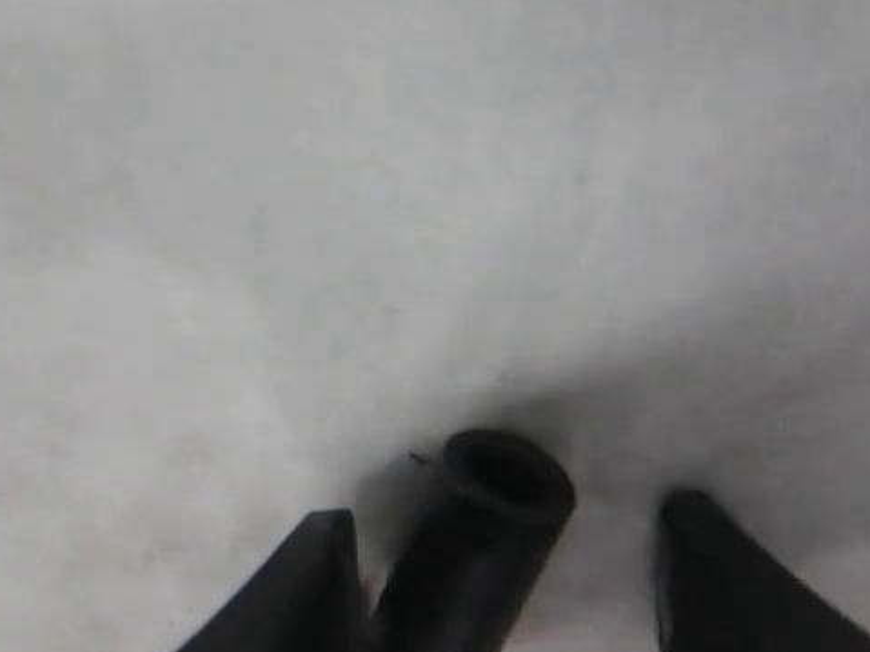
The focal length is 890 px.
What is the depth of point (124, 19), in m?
0.117
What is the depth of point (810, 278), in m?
0.114
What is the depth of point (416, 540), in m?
0.118
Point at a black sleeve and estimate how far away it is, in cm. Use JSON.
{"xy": [465, 596], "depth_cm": 11.4}
